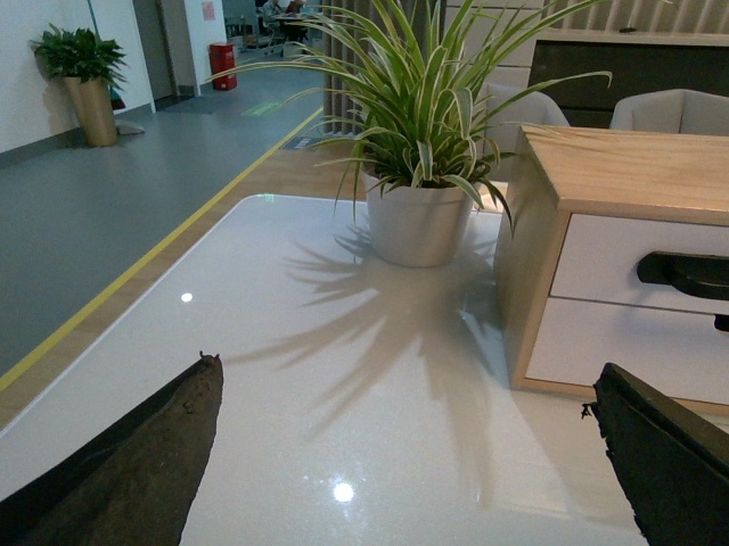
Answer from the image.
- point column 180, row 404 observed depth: 8 centimeters
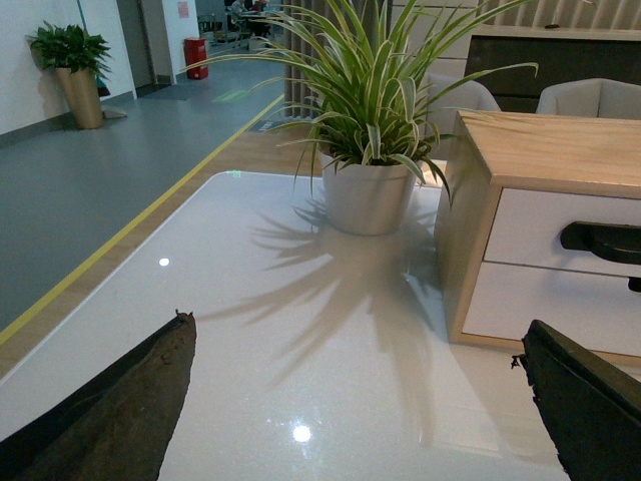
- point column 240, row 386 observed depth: 42 centimeters
